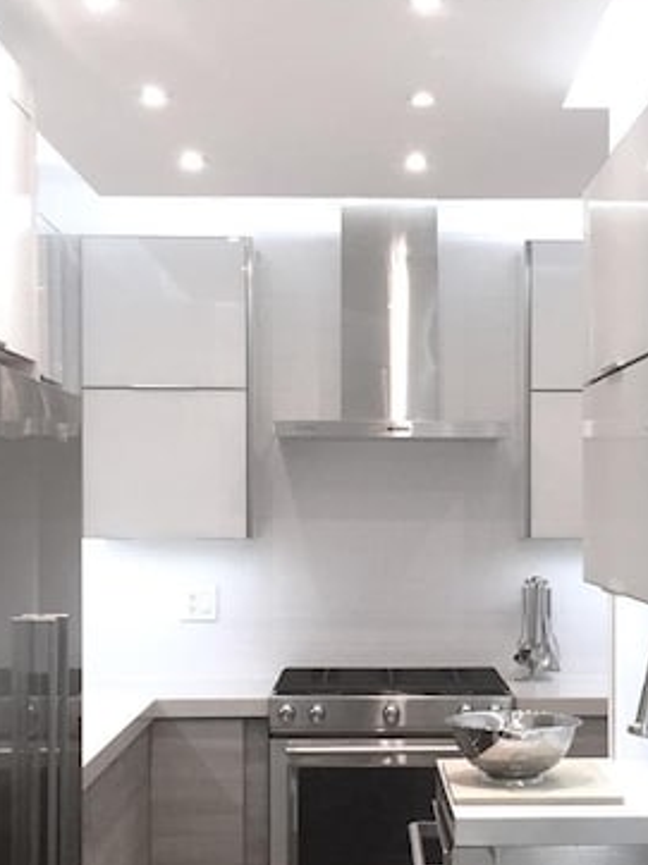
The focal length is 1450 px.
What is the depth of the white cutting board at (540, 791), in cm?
302.1
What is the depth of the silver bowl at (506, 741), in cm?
301.2
